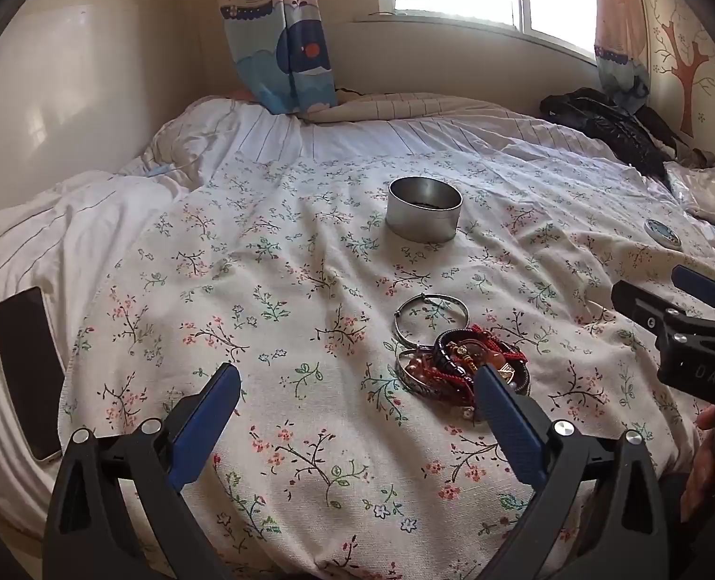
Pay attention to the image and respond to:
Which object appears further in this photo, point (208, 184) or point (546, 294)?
point (208, 184)

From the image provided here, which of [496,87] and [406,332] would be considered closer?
[406,332]

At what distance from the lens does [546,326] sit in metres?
0.230

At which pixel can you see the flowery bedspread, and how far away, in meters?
[273,270], 0.320 meters

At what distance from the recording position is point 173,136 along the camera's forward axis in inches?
23.29

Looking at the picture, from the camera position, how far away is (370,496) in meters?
0.133

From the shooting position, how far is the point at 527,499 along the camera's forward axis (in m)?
0.111

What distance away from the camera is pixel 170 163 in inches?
22.26

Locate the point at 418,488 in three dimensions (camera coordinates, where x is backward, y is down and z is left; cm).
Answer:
(-13.4, 11.3, -3.5)

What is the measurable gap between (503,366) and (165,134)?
914 mm

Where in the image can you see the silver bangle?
[430,315]

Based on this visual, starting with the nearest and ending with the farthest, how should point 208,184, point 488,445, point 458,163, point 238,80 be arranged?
1. point 488,445
2. point 208,184
3. point 458,163
4. point 238,80

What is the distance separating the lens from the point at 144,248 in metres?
0.275

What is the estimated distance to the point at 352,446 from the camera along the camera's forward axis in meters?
0.168

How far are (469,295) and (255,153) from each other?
0.610 meters

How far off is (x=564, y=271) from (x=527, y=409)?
28.2cm

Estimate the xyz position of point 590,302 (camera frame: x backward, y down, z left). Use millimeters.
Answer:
(-245, 15, -257)

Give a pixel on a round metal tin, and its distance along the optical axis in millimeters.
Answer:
[424,209], 324 millimeters

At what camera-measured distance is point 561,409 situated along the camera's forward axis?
0.168m
